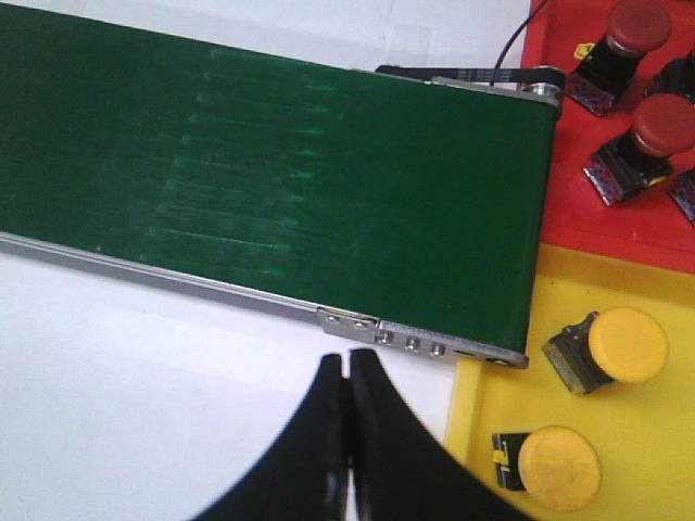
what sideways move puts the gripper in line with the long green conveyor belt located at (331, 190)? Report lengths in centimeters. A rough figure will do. left by 1 cm
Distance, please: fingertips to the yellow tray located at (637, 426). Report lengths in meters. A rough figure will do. 0.28 m
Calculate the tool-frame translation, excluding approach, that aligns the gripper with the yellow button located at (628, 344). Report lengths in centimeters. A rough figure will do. right by 14 cm, down by 7 cm
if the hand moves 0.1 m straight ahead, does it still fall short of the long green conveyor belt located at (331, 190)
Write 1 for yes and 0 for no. 1
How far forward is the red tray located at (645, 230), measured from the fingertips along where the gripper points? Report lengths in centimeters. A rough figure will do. 25 cm
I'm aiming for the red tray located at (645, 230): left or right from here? right
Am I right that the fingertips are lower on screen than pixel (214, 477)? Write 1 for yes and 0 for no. 0
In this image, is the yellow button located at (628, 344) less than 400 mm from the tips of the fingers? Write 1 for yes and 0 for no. 1
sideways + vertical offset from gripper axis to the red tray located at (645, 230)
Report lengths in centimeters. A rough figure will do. right by 20 cm, down by 5 cm
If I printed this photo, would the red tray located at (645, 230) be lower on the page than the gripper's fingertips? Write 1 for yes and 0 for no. 0
